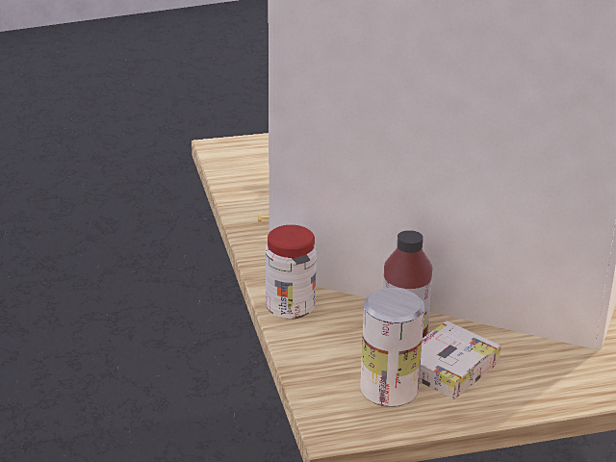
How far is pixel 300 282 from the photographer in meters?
1.478

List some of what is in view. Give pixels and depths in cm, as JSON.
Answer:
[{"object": "jar", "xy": [291, 271], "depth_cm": 146.7}, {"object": "can", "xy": [392, 346], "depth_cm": 131.7}]

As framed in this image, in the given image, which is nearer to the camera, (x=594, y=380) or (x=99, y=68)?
(x=594, y=380)

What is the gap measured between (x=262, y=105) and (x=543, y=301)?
7.671ft

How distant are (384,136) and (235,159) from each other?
492 mm

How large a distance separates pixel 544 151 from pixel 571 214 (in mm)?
82

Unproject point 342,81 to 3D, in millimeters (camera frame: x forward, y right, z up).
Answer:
(1417, 40, 174)

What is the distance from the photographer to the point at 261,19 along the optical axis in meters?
4.337

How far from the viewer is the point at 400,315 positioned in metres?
1.305

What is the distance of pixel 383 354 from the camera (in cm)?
132.4

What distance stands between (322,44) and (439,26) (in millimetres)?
143

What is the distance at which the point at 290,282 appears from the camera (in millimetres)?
1475

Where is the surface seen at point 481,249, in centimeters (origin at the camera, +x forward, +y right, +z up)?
(145.6, 20.8, -2.2)

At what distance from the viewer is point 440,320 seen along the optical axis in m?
1.511

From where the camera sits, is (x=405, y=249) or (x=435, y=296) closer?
(x=405, y=249)

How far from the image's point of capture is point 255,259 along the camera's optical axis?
162.9 cm

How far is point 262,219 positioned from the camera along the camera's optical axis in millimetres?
1720

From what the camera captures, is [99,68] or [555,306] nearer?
[555,306]
